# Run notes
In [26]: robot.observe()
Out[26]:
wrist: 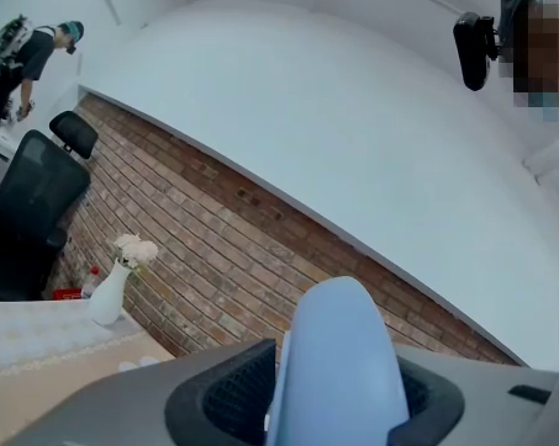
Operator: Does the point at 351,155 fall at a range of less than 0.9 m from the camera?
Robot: Yes
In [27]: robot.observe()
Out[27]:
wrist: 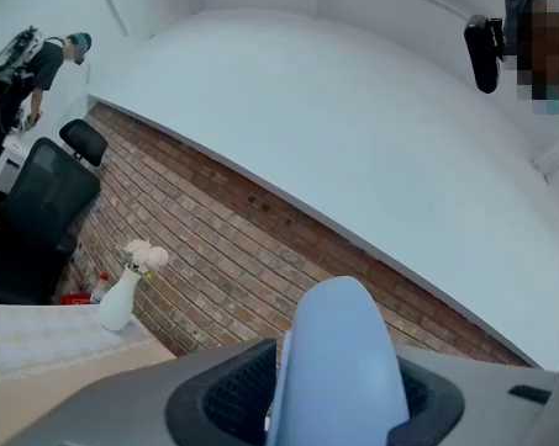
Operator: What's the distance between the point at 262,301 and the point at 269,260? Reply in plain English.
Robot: Straight line: 0.165 m.
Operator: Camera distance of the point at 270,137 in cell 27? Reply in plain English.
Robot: It's about 0.790 m away.
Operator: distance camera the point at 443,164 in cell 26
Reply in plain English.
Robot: Around 0.675 m.
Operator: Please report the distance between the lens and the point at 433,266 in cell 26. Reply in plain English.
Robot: Close to 0.566 m.
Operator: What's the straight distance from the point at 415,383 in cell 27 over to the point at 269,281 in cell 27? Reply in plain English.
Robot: About 0.698 m, straight-line.
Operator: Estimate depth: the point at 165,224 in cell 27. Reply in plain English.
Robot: Somewhere near 0.867 m.
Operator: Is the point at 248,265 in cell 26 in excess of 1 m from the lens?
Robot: No
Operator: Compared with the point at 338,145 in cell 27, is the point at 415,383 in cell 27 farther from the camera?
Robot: No
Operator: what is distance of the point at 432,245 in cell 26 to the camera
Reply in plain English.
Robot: Somewhere near 0.588 m.
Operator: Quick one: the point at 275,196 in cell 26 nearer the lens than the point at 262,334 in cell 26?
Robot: No
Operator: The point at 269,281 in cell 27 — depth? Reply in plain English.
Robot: 0.719 m, roughly.
